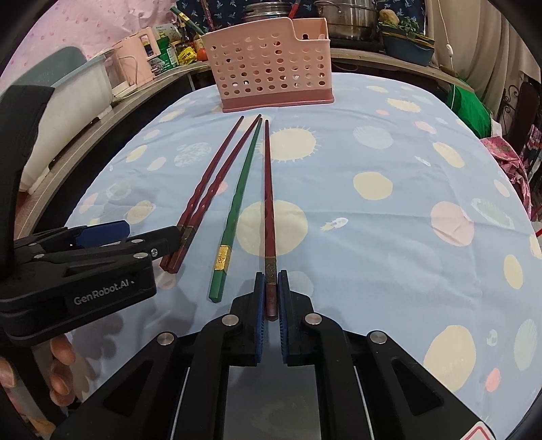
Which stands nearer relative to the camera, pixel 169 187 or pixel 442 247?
pixel 442 247

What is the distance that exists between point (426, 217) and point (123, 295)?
0.198m

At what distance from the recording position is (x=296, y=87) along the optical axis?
0.259 meters

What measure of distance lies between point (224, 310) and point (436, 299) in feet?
0.451

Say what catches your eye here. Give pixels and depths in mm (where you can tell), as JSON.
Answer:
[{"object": "blue planter", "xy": [406, 47]}, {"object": "single dark red chopstick", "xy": [268, 189], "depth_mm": 174}, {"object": "basket", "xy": [271, 64], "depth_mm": 231}, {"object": "green bag", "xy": [471, 105]}]

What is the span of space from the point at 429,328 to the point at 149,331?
0.185 m

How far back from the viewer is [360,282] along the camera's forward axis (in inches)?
4.63

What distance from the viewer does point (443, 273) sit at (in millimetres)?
106

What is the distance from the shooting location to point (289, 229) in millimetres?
149

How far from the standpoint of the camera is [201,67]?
54.7 centimetres

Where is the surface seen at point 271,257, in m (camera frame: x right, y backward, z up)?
(-0.001, -0.135, -0.020)

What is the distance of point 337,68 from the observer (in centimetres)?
58.1

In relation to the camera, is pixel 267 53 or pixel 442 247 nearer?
pixel 442 247

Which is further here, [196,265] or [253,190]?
[253,190]

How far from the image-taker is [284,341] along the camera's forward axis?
0.070 metres

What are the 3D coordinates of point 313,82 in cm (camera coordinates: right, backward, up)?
(5.9, -25.0, 21.3)

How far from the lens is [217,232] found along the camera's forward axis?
0.158 metres

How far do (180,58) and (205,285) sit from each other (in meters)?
1.176
